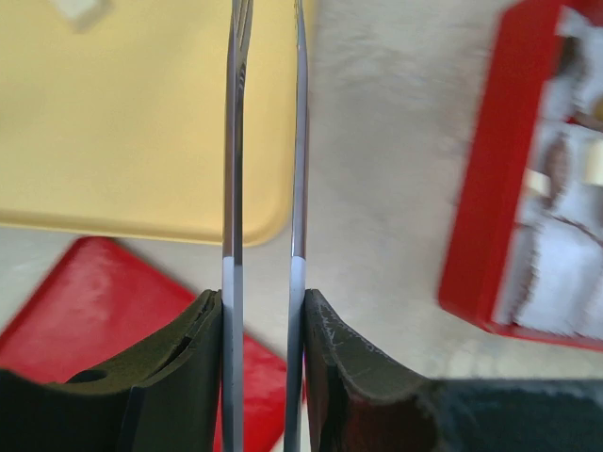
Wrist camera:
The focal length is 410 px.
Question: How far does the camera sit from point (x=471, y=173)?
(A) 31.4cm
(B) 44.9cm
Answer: (A)

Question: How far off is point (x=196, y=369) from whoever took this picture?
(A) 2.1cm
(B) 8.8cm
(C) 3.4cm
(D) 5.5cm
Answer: (B)

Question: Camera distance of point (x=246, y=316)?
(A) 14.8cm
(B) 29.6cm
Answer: (B)

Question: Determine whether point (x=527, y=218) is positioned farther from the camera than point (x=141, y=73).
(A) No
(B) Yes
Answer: (B)

